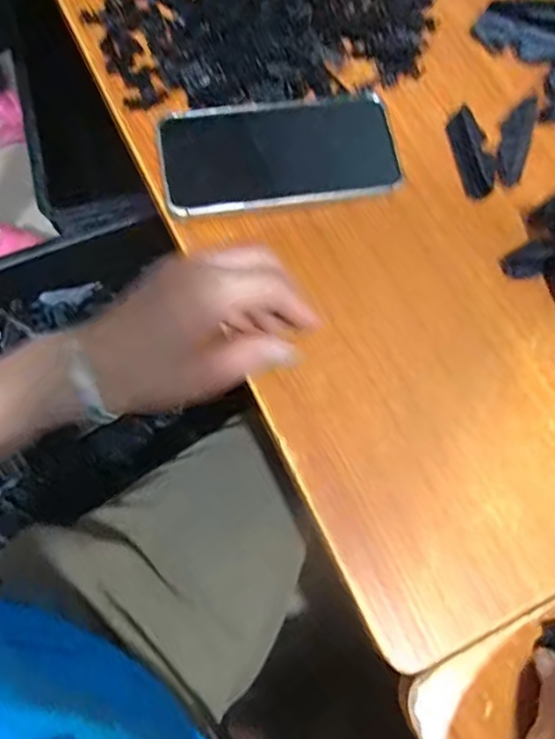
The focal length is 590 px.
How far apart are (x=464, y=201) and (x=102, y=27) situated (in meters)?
0.315

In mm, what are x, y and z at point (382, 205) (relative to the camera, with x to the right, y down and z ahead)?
(75, -116, 419)

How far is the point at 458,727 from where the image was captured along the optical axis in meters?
0.325

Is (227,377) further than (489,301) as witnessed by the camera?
No

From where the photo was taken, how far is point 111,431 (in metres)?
0.721

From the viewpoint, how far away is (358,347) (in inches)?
15.37

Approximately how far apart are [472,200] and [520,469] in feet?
0.635

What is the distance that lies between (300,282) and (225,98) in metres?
0.158

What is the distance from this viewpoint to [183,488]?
0.501 m

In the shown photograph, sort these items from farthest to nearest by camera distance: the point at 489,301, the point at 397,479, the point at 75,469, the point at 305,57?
the point at 75,469, the point at 305,57, the point at 489,301, the point at 397,479

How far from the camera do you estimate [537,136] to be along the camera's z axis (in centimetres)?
44.0

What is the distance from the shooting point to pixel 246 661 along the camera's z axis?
1.556 feet

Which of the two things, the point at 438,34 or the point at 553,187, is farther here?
the point at 438,34

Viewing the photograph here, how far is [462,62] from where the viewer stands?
1.540 feet

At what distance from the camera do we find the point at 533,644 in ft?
1.092

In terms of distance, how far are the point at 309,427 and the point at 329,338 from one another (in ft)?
0.199

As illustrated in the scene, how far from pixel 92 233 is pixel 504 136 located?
50.8cm

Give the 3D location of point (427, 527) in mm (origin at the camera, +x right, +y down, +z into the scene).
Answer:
(91, 96, 358)

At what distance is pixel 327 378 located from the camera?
15.00 inches

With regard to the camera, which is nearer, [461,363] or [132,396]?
[132,396]

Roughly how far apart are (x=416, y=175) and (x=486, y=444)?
198mm

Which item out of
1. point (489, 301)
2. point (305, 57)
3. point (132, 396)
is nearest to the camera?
point (132, 396)

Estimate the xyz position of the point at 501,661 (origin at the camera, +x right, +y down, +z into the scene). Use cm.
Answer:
(12.6, 16.4, 33.1)
